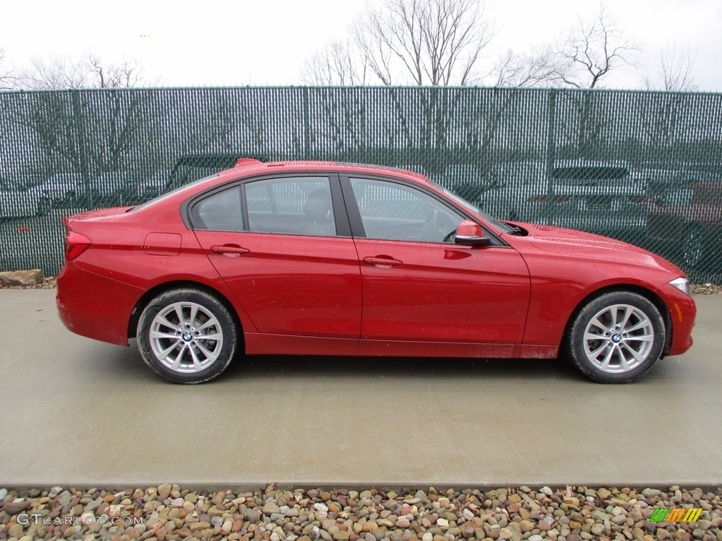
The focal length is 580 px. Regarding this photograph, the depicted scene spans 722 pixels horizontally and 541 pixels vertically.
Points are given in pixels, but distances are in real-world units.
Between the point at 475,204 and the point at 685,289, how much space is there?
347 centimetres

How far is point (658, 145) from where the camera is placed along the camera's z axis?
740cm

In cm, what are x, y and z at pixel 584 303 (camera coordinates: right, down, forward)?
(162, 24, 423)

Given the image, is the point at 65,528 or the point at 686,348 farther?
the point at 686,348

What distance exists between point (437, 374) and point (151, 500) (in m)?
2.32

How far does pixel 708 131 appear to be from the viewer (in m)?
7.42

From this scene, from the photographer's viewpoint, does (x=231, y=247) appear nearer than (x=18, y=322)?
Yes

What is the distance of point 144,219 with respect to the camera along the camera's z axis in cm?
421

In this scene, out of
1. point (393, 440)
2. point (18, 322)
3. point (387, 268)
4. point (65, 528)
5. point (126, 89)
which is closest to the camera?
point (65, 528)

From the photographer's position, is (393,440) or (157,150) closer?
(393,440)

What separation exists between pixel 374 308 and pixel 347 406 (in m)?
0.71

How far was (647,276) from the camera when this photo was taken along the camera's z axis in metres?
4.19

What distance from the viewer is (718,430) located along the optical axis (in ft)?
12.0

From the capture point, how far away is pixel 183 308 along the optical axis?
4.17 m

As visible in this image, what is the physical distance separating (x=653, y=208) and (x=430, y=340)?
4.73 metres

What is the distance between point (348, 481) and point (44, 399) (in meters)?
2.34

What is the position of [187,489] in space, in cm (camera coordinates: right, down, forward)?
(-90, 113, 301)

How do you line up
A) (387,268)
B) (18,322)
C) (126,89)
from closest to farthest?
(387,268) → (18,322) → (126,89)

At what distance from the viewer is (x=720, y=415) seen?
12.7ft

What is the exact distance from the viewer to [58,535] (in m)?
2.71

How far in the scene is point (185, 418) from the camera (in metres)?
3.72

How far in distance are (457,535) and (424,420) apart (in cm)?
104

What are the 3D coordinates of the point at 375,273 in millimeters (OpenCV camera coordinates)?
(102, 22, 4113)
